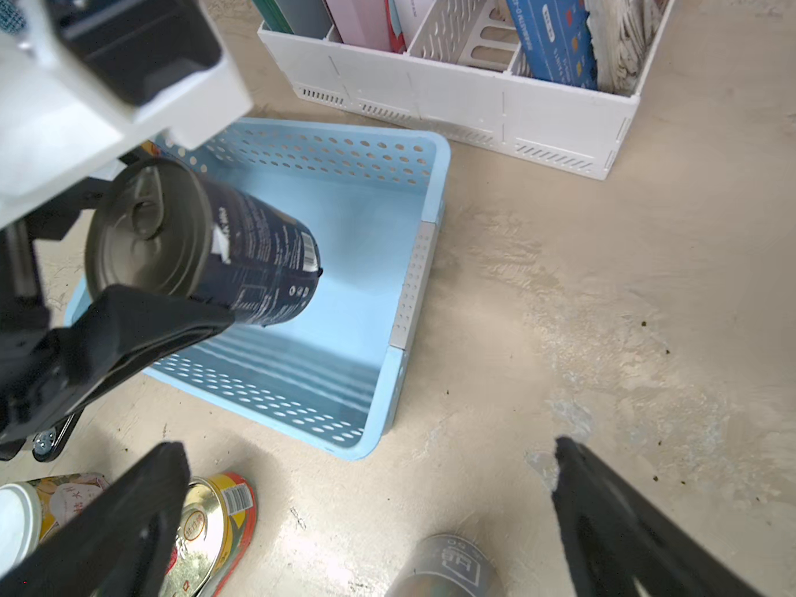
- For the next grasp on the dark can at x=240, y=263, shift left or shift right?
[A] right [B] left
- [B]
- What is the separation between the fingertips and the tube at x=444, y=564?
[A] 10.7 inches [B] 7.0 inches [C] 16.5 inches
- [B]
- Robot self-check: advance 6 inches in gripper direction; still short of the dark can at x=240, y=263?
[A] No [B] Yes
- [A]
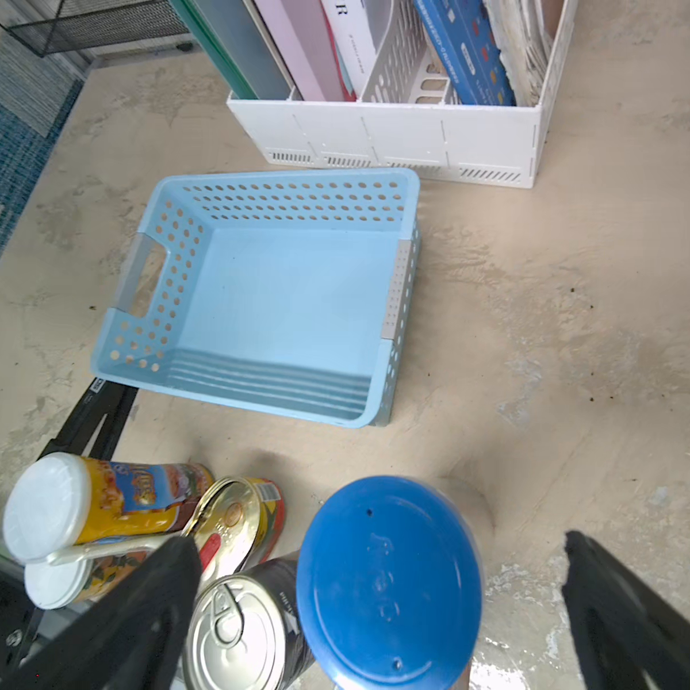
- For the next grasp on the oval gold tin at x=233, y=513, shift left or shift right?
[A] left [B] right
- [A]
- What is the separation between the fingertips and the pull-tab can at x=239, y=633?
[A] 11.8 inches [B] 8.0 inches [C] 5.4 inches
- [B]
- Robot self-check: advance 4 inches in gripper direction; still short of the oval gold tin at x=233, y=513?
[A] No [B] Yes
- [B]
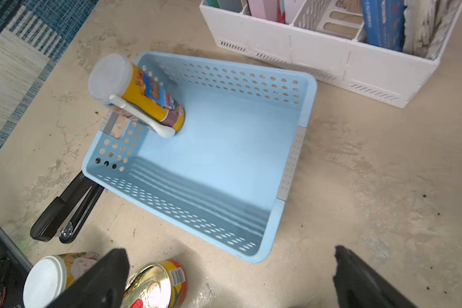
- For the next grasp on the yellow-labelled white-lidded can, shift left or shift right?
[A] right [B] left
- [B]
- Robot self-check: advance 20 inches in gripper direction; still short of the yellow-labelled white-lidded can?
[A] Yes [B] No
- [B]
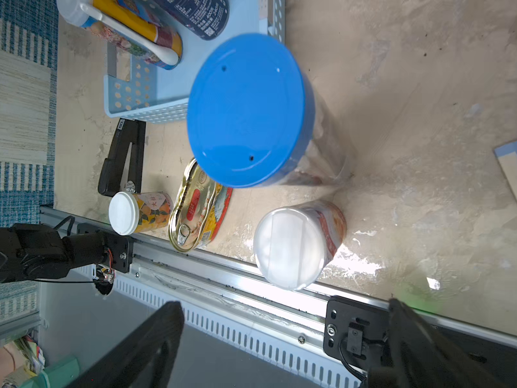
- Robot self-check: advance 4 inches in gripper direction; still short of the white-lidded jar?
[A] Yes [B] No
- [B]
